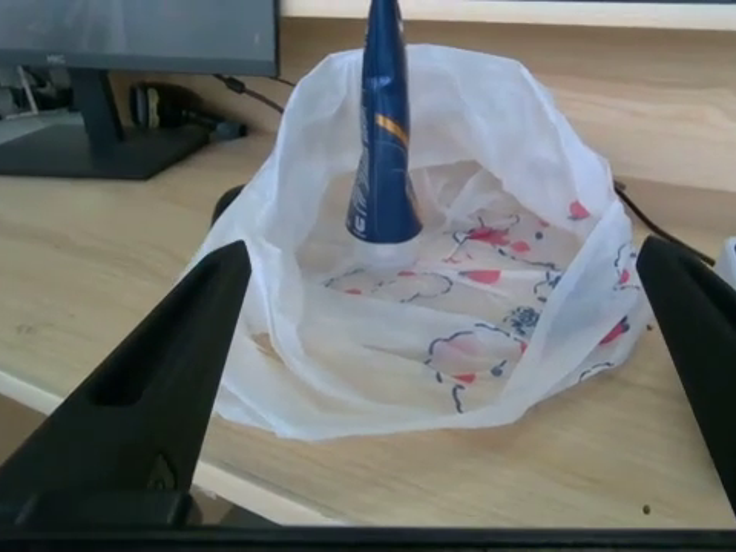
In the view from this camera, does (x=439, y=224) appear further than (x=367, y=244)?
Yes

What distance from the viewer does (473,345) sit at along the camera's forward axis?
0.932 feet

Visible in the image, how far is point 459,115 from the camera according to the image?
1.319 feet

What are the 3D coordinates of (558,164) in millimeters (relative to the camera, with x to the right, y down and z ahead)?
(146, -85, 375)

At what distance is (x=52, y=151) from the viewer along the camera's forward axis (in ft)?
2.073

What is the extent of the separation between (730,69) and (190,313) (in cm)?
55.9

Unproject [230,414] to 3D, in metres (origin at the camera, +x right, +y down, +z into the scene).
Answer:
(-0.057, 0.059, 0.220)

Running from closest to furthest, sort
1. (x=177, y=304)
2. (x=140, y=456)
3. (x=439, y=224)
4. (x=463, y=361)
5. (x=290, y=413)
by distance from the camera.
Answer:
(x=140, y=456) → (x=177, y=304) → (x=290, y=413) → (x=463, y=361) → (x=439, y=224)

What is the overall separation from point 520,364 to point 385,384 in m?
0.071

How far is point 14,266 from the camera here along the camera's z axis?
1.322ft

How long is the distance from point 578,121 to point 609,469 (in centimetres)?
43.1

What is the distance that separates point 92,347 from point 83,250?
5.73 inches

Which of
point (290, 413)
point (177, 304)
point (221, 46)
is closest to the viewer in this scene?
point (177, 304)

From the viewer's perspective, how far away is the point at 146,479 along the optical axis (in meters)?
0.075

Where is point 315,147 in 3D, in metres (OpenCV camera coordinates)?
(-0.039, -0.097, 0.388)

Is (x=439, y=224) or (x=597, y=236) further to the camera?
(x=439, y=224)

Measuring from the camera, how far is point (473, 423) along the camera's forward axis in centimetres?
21.7

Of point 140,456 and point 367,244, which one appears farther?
point 367,244

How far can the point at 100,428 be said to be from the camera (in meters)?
0.074

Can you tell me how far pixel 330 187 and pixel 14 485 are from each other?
347mm

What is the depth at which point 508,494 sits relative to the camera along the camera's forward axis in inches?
8.13

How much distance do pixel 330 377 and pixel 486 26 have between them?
0.449 meters

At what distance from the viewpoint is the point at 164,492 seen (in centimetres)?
6.5
